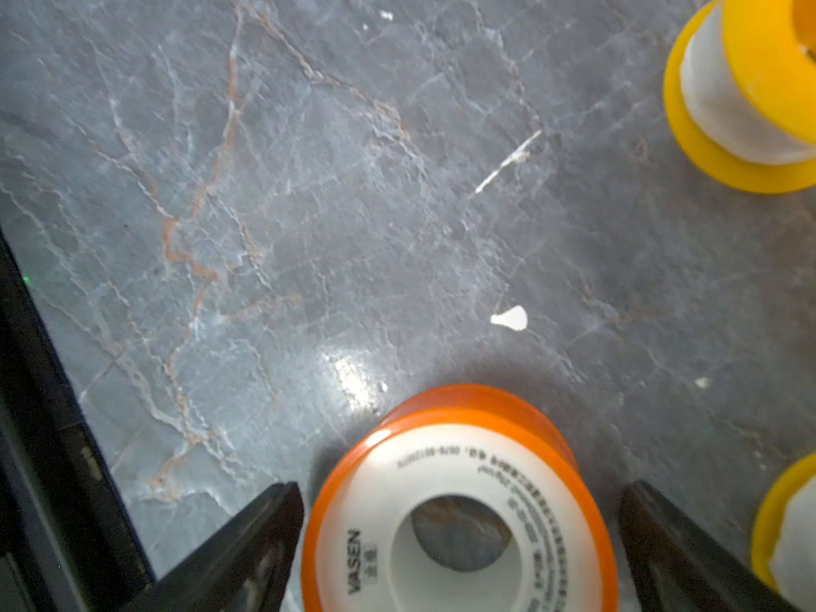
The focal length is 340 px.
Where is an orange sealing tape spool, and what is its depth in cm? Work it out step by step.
Position in the image: (467, 442)
Opposite edges: (317, 498), (592, 498)
Apparent size = 592 - 317 = 275 px
Real size ~ 6.3 cm
Distance from the camera = focal length * real size / apparent size = 340 * 6.3 / 275 = 7.8 cm
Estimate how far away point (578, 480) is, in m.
0.075
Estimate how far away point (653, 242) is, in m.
0.099
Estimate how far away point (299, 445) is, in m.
0.106
